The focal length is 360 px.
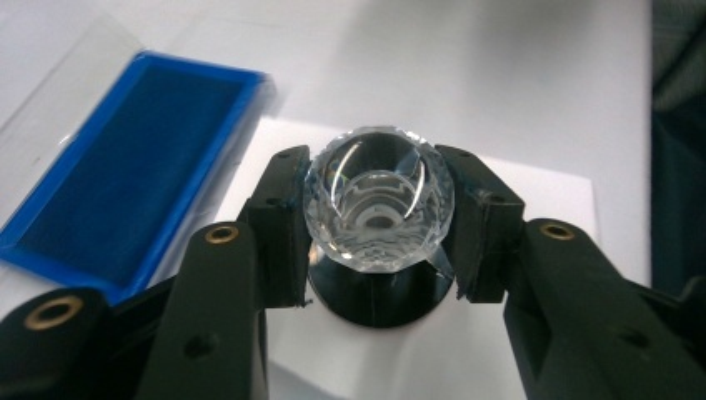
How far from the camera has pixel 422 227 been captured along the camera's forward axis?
76 millimetres

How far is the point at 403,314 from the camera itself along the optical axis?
0.339 feet

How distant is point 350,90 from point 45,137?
7.31 inches

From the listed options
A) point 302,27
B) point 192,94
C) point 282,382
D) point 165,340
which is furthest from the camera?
point 302,27

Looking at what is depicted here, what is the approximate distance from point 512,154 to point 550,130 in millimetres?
24

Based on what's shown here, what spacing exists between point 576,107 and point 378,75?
0.344 ft

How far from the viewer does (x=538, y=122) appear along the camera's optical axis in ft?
0.60

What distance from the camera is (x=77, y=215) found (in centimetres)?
17.2

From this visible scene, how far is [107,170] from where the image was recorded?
181mm

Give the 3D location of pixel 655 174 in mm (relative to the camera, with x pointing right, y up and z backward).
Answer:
(186, 16, -221)

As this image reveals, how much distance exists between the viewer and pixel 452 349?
14.2 cm

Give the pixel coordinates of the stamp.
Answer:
[378, 200]

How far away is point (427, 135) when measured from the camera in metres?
0.19

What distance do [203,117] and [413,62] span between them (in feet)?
0.39

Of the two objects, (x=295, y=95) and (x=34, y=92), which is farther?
(x=34, y=92)

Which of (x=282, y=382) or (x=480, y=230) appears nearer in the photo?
(x=480, y=230)

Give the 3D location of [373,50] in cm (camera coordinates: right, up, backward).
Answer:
(1.2, 8.9, -21.5)

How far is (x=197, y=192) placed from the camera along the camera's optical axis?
0.17 meters
